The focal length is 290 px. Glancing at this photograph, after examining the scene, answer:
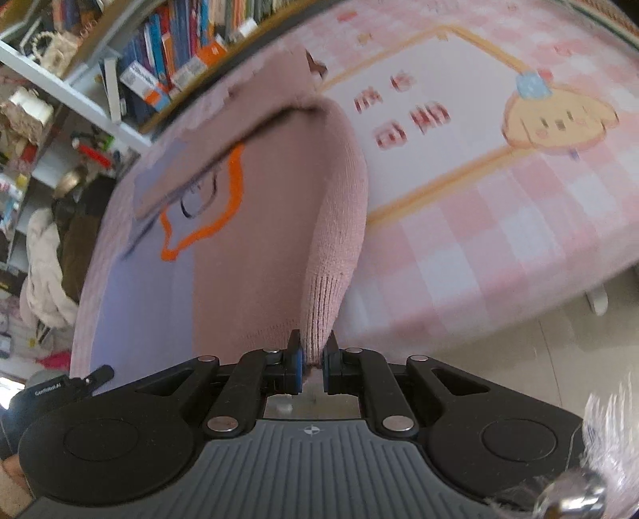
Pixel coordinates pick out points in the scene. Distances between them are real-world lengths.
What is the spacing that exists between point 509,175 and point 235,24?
0.658 m

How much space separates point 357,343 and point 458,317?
0.057m

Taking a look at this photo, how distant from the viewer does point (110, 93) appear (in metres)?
0.486

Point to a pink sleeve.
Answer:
[224, 144]

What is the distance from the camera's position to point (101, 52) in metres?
0.556

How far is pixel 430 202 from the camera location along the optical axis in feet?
0.548

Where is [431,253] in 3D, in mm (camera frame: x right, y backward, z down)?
(68, -156, -7)

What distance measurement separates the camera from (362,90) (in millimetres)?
248

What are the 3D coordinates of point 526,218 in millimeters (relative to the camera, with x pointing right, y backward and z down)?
(117, -129, -26)

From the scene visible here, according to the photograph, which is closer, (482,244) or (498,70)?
(482,244)

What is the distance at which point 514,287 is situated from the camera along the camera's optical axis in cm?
12.4

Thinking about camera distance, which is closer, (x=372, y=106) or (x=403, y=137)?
(x=403, y=137)

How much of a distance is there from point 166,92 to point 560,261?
2.556 ft

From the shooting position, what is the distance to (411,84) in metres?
0.214

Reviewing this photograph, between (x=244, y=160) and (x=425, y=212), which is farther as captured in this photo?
(x=244, y=160)

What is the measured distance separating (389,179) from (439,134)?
0.168 ft

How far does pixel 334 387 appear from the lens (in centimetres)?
9.0

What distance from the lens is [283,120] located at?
10.77 inches
